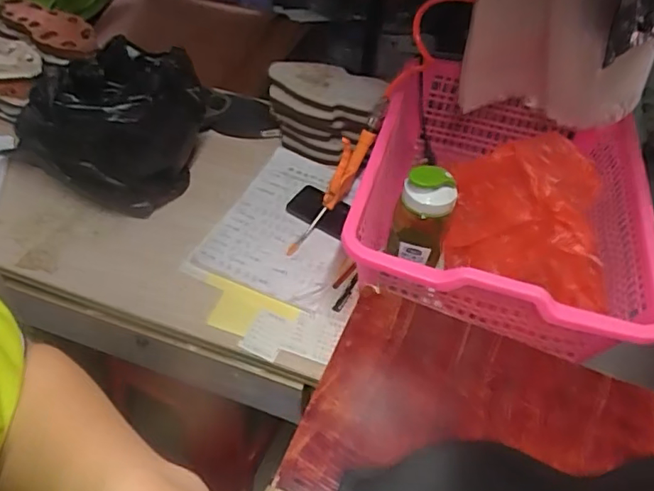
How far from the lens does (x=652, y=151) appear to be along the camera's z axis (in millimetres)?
1879

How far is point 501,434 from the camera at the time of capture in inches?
18.75

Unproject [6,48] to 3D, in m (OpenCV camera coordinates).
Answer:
(-0.625, -0.384, 0.984)

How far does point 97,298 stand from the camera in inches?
30.00

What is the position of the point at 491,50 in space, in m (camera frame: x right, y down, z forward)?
(0.227, -0.270, 0.744)

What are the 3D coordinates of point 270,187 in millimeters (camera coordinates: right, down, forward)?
(-101, -103, 932)

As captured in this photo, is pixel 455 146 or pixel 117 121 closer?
pixel 117 121

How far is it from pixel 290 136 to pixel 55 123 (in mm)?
406

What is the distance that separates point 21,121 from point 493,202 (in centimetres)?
72.2

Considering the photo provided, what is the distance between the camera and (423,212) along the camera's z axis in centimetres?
65.1

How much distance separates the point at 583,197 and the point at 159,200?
0.609m

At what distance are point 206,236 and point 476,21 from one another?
0.504 metres

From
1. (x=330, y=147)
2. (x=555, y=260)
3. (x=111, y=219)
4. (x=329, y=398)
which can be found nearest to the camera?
(x=329, y=398)

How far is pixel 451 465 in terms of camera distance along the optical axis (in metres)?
0.445

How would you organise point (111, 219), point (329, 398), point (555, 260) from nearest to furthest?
point (329, 398) < point (555, 260) < point (111, 219)

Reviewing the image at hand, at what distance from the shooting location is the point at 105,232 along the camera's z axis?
2.778 ft

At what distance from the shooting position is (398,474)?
44.2 cm

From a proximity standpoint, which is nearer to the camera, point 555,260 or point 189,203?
point 555,260

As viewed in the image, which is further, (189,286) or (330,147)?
(330,147)

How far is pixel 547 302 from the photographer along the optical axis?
1.963ft

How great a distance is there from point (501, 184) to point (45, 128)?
662 mm

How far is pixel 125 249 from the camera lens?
831 mm

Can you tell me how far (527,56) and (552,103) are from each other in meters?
0.100
